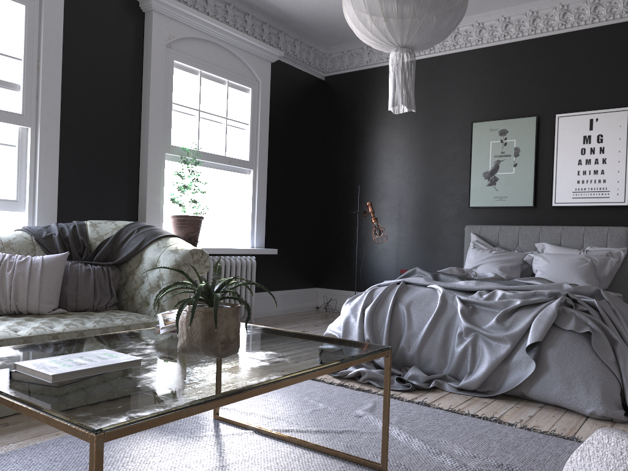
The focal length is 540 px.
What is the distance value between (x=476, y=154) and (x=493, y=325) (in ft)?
11.3

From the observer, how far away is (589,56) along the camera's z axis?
6.08m

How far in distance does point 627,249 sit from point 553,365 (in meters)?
2.86

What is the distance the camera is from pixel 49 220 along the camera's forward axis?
15.5 feet

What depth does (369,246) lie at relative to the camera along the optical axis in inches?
304

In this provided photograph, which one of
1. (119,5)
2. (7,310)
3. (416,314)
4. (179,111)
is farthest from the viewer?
(179,111)

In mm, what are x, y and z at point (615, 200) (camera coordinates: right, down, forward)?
(3254, -498, 5870)

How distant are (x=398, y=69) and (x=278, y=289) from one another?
4606mm

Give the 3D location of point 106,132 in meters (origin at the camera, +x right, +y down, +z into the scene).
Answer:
(-2.02, -1.11, 5.30)

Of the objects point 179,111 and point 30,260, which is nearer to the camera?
point 30,260

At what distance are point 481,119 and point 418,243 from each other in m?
1.77

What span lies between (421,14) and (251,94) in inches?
156

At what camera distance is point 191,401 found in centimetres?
150

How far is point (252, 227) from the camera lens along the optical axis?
6.87 metres

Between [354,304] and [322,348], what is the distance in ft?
7.71

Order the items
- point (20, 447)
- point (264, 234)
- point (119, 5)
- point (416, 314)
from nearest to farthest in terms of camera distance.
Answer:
point (20, 447), point (416, 314), point (119, 5), point (264, 234)

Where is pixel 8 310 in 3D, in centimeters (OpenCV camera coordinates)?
(-203, 43, 362)

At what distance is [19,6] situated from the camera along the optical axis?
14.9 feet

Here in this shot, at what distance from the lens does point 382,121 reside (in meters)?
7.63

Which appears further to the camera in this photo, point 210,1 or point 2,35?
point 210,1

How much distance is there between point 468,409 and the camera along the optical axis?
3.34 metres

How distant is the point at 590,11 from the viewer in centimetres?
602

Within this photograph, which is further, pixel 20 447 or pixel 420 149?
pixel 420 149
